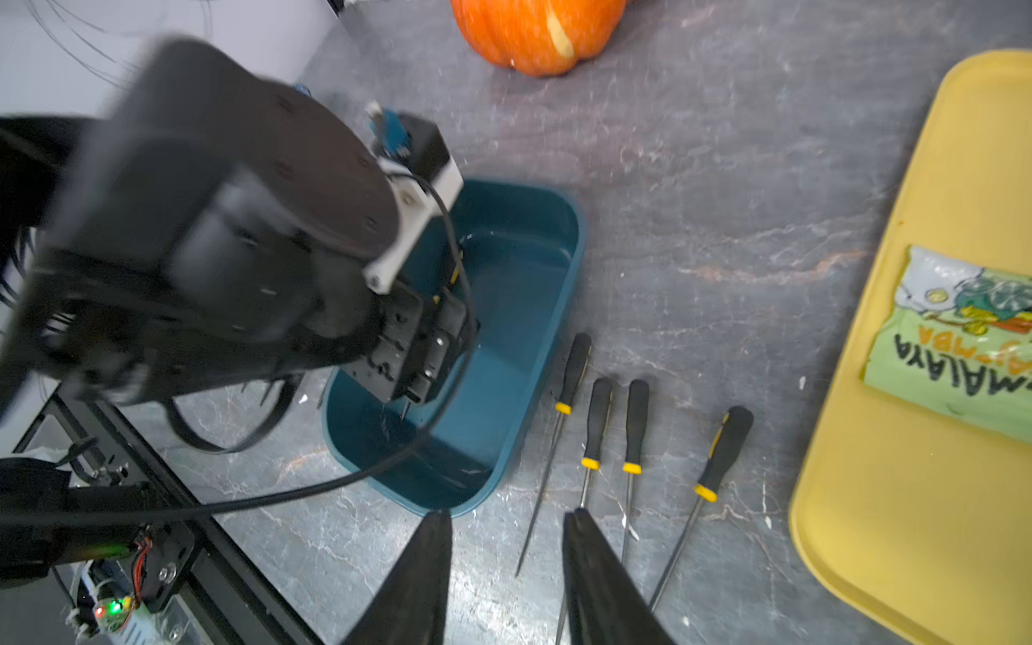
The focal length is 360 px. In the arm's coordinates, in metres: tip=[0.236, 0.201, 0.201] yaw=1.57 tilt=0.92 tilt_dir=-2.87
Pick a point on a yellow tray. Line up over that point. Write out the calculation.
Yellow tray: pixel (911, 502)
Spot straight below the gripper: (595, 503)
Gap right in the image ≈ 0.180 m
Gap up in the image ≈ 0.003 m
Image right, in the arm's axes = (cos(yaw), sin(yaw)) = (cos(1.57), sin(1.57)) = (0.001, 1.000)
Image up, in the arm's axes = (-sin(yaw), cos(yaw)) = (-1.000, 0.001)
Move = gap right × image right + gap up × image up = 0.180 × (0.001, 1.000) + 0.003 × (-1.000, 0.001) = (-0.003, 0.180) m
Goal = tip + move = (0.236, 0.201) + (-0.003, 0.180) = (0.233, 0.381) m
Length of the move = √((-0.003)² + 0.180²) = 0.180 m
Lined up before moving (within 0.02 m)? 0.180 ≥ 0.02, so no
